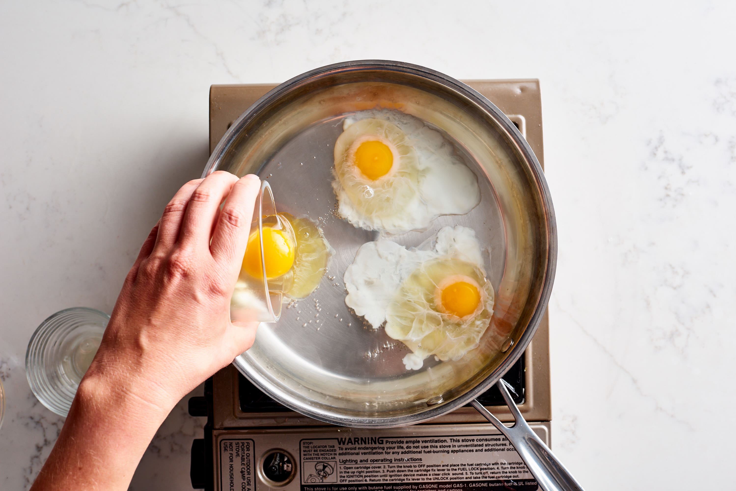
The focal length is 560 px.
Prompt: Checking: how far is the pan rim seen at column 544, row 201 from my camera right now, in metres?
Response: 0.450 m

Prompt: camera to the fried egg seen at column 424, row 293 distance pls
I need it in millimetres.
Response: 511 mm

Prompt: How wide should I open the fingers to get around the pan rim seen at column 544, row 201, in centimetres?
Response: 28.3 cm

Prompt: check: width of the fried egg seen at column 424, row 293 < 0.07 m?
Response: no

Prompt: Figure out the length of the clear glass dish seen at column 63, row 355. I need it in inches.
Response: 3.8 in

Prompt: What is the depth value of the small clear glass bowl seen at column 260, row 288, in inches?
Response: 16.2 in

